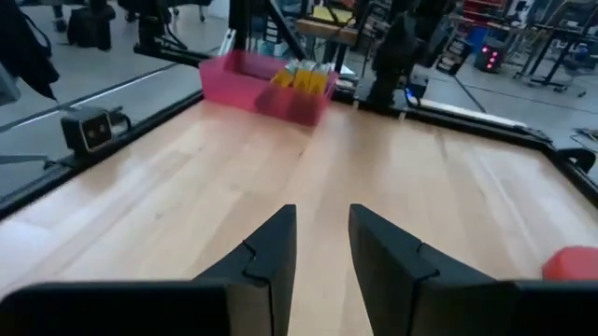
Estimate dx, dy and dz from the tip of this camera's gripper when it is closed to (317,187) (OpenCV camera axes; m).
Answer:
(0.016, 0.009, 0.307)

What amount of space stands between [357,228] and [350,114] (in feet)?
1.95

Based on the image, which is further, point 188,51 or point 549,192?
point 188,51

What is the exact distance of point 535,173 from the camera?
562 millimetres

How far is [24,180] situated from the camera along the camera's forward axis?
0.33m

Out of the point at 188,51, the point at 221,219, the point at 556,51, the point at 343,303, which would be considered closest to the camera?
the point at 343,303

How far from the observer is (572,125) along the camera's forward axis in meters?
3.60

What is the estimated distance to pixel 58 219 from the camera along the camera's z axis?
0.976ft

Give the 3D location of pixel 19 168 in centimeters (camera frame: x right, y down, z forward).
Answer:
(-144.9, 0.9, 156.4)

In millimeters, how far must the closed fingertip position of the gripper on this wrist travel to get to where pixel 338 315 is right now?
187

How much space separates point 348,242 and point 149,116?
38.3cm

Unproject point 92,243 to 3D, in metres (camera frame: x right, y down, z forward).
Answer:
(-0.191, 0.071, 0.281)

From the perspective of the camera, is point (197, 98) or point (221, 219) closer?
point (221, 219)

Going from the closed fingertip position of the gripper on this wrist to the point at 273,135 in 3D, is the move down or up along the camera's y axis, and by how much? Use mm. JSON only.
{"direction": "up", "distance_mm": 72}

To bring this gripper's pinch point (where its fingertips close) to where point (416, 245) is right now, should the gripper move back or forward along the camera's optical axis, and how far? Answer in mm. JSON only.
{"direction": "back", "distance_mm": 36}

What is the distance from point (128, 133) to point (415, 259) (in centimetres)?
47.5

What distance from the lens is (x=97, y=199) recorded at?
1.081 ft

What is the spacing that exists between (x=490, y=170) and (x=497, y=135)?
18.6 cm

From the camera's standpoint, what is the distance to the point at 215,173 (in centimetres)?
40.5

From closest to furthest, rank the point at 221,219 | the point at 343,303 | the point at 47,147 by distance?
the point at 343,303, the point at 221,219, the point at 47,147

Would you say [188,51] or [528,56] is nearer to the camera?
[188,51]

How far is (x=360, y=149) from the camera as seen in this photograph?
53.0 cm

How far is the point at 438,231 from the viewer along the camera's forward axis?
1.233 feet

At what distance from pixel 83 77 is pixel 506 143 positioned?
3.21 meters

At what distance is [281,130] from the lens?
1.789 feet

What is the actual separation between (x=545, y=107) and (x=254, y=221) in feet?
17.02

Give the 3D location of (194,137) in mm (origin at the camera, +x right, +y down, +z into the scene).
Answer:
(-161, -45, 474)
